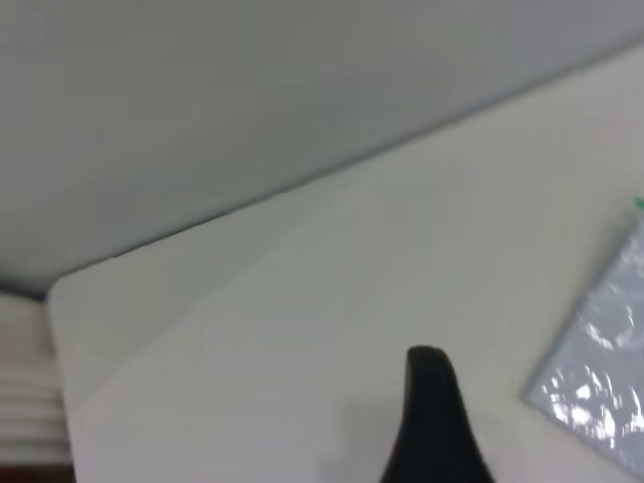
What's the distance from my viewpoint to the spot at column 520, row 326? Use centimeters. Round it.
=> 64 centimeters
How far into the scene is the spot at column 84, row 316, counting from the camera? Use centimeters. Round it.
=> 74 centimeters
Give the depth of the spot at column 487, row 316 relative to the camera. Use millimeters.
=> 651 millimeters
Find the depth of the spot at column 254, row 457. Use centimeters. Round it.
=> 65 centimeters
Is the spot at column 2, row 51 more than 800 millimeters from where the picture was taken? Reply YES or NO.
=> NO
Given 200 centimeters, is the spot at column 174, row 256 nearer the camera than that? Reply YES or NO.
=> YES
